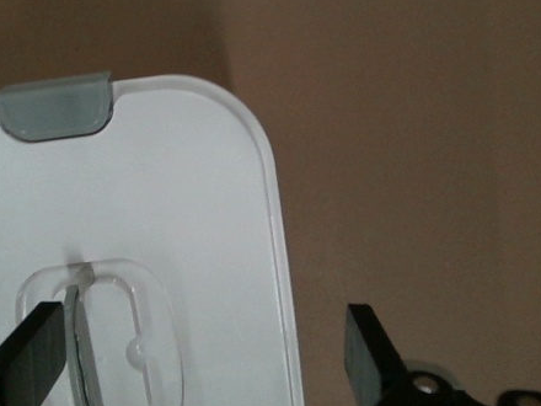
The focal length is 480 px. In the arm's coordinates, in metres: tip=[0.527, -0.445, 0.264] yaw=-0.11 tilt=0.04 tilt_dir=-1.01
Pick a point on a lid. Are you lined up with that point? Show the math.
Lid: pixel (196, 182)
Spot straight below the gripper: (213, 233)
Offset right in the image ≈ -0.009 m
Offset up in the image ≈ 0.030 m
Image right, in the arm's axes = (cos(yaw), sin(yaw)) = (cos(-0.11), sin(-0.11)) = (0.994, -0.110)
Image up, in the arm's axes = (-sin(yaw), cos(yaw)) = (0.110, 0.994)
Move = offset right * image right + offset up * image up = -0.009 * (0.994, -0.110) + 0.030 * (0.110, 0.994) = (-0.006, 0.031) m
Goal = tip + move = (0.527, -0.445) + (-0.006, 0.031) = (0.521, -0.414) m
Length of the move = sqrt((-0.006)^2 + 0.031^2) = 0.032 m
Lined up (within 0.02 m)? 0.032 >= 0.02, so no
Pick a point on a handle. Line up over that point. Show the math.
Handle: pixel (81, 363)
Spot straight below the gripper: (213, 233)
Offset right in the image ≈ -0.080 m
Offset up in the image ≈ -0.076 m
Image right, in the arm's axes = (cos(yaw), sin(yaw)) = (cos(-0.11), sin(-0.11)) = (0.994, -0.110)
Image up, in the arm's axes = (-sin(yaw), cos(yaw)) = (0.110, 0.994)
Move = offset right * image right + offset up * image up = -0.080 * (0.994, -0.110) + (-0.076) * (0.110, 0.994) = (-0.088, -0.067) m
Goal = tip + move = (0.527, -0.445) + (-0.088, -0.067) = (0.439, -0.512) m
Length of the move = sqrt((-0.088)^2 + (-0.067)^2) = 0.111 m
Already lined up (within 0.02 m)? 0.111 >= 0.02, so no
